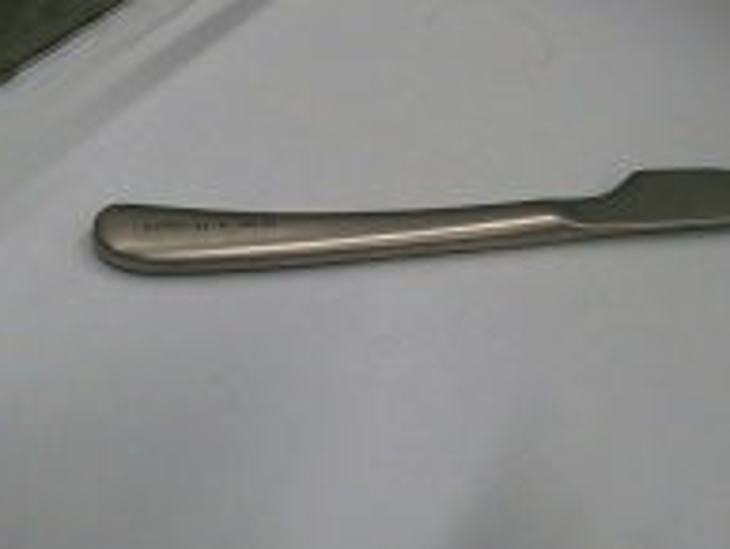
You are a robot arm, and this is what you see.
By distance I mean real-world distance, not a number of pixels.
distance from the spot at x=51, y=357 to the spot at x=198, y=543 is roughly 50 mm
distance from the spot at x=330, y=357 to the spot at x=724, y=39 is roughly 203 mm
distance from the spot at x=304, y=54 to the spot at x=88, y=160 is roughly 78 mm
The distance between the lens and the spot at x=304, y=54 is 248 mm.
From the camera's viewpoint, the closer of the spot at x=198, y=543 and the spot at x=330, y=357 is the spot at x=198, y=543.
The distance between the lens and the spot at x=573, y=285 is 199 mm.
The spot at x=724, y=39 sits 295 mm from the camera.
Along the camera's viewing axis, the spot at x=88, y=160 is 201 mm out.
